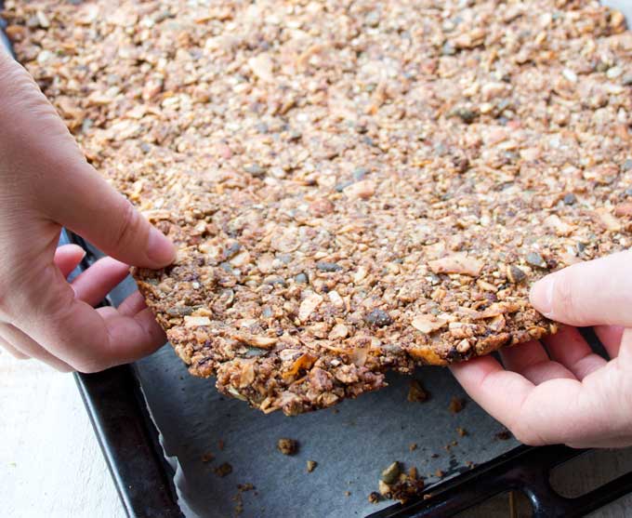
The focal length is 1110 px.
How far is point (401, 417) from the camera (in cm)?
46.8
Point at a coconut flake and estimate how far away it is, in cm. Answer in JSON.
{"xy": [456, 265], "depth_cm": 43.7}
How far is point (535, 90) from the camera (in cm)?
51.6
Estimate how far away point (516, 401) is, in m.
0.419
